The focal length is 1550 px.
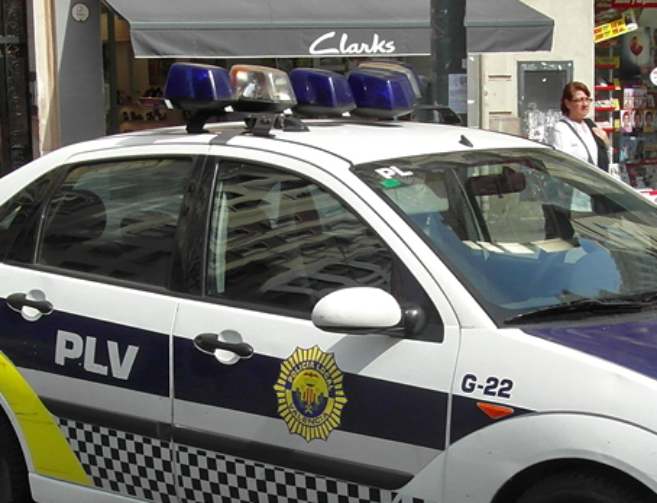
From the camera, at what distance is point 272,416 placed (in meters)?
4.90

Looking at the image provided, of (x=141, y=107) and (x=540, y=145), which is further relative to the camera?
(x=141, y=107)

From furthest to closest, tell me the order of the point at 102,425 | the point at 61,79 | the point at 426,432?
the point at 61,79, the point at 102,425, the point at 426,432

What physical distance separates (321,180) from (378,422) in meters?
0.87

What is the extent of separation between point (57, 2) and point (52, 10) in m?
0.13

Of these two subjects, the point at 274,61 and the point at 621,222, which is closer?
the point at 621,222

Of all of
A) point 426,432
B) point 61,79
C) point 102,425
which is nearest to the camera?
point 426,432

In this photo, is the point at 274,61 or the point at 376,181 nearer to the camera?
the point at 376,181

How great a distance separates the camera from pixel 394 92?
233 inches

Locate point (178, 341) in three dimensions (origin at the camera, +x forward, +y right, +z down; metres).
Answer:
(5.16, -0.49, 0.30)

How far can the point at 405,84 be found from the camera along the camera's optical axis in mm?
6032

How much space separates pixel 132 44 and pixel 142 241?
12.8 meters

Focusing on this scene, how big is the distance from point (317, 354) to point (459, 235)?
1.90ft

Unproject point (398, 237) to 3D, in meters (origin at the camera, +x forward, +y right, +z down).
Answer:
(4.81, 0.22, -0.04)

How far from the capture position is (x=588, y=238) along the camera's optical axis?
508 centimetres

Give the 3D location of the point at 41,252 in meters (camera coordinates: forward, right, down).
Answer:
(5.79, -1.05, 0.01)

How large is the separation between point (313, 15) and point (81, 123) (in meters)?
3.13

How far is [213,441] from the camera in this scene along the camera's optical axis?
16.6 feet

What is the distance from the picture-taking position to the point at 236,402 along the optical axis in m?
4.99

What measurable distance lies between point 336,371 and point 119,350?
0.94m

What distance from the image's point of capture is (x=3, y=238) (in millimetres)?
5939

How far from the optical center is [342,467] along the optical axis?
186 inches

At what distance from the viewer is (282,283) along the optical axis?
199 inches
